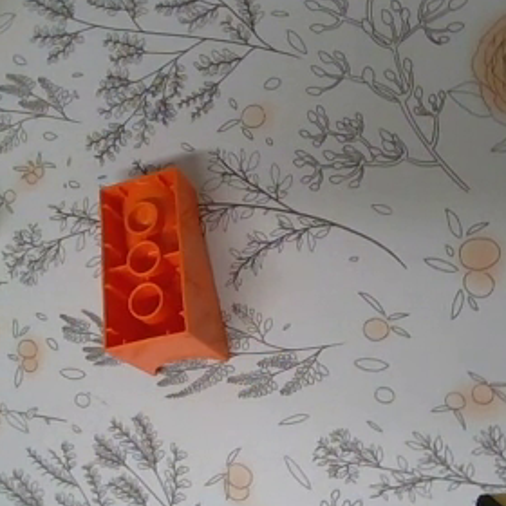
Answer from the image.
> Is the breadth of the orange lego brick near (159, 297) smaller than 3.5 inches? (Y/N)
Y
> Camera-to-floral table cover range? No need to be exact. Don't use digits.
Nine inches
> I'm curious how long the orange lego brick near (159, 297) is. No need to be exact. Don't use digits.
Three inches
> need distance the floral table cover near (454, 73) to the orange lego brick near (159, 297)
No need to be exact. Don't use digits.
Five inches
